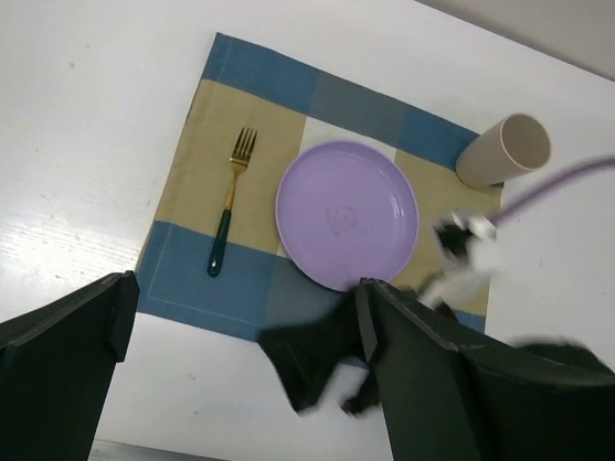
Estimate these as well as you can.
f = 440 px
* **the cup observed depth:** 0.586 meters
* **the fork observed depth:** 0.558 meters
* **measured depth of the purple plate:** 0.580 meters
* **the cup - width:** 0.068 meters
